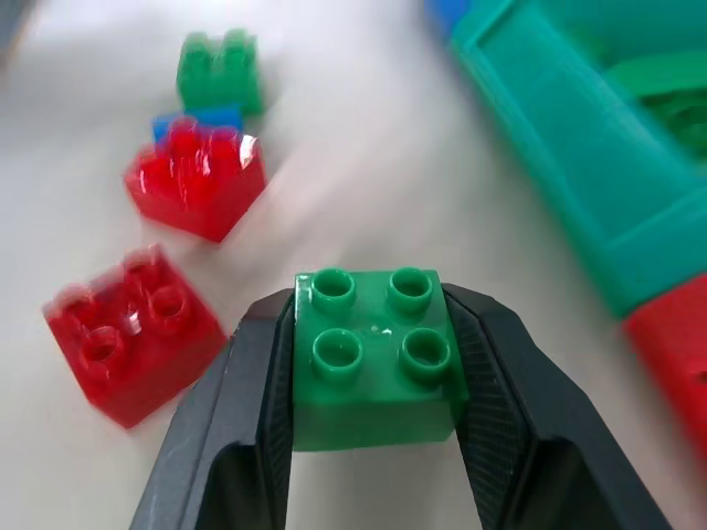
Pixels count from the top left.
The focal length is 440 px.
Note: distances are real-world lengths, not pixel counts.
**Question:** Pixel 169,162 from pixel 402,317, distance? No need to be exact.
**Answer:** Roughly 4 inches

**Question:** Camera distance of pixel 402,317? No need to be exact.
**Answer:** Roughly 3 inches

**Question:** Not the pixel distance, the real one: how far is pixel 165,173 from pixel 703,374? No need to be exact.
**Answer:** Roughly 6 inches

**Question:** What's the distance from my viewpoint to pixel 214,234? No need to be exact.
**Answer:** Roughly 6 inches

**Question:** Looking at this photo, what's the depth of pixel 165,173? No need to be exact.
**Answer:** Roughly 5 inches

